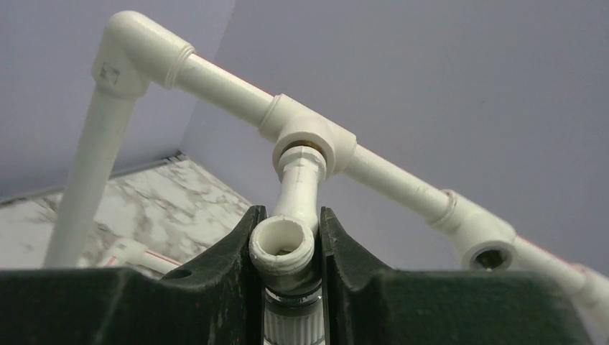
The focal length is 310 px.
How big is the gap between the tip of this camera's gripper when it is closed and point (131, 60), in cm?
12.5

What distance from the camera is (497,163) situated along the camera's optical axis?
585mm

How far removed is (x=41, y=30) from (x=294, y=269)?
1.720ft

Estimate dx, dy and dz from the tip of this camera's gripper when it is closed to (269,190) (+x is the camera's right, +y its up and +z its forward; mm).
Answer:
(-88, -21, 646)

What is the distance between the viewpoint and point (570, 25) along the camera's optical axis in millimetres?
499

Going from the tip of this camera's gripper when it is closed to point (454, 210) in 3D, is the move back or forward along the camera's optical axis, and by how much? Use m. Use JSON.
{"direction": "forward", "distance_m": 0.070}

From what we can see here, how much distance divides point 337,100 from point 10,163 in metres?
0.584

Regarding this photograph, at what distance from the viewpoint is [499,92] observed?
55.7 cm

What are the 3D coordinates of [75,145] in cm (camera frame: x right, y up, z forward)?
(-42.5, 5.3, 56.8)

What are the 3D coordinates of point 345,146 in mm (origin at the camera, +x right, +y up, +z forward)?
(25, 18, 197)

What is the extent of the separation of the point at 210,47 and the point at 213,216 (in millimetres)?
394

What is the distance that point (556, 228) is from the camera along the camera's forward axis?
0.573 m

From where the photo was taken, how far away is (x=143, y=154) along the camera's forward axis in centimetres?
74.8

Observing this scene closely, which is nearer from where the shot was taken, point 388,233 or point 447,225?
point 447,225

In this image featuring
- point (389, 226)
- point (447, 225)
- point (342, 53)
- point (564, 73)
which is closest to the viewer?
point (447, 225)

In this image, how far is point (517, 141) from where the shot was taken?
56.4 centimetres

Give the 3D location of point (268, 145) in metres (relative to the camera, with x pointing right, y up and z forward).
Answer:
(-0.092, 0.070, 0.764)

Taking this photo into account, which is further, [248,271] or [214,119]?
[214,119]

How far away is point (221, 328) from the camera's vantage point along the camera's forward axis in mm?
62

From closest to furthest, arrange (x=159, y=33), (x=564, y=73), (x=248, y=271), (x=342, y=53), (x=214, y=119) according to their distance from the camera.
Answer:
(x=248, y=271) → (x=159, y=33) → (x=564, y=73) → (x=342, y=53) → (x=214, y=119)

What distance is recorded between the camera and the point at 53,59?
0.450 meters

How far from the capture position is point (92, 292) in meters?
0.033

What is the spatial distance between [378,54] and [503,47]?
8.59 inches

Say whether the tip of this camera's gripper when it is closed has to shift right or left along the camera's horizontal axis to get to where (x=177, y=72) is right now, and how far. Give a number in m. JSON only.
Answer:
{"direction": "left", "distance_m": 0.069}

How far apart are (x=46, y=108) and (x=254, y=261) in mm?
567

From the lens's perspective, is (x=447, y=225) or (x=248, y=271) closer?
(x=248, y=271)

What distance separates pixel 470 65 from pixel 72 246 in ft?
2.078
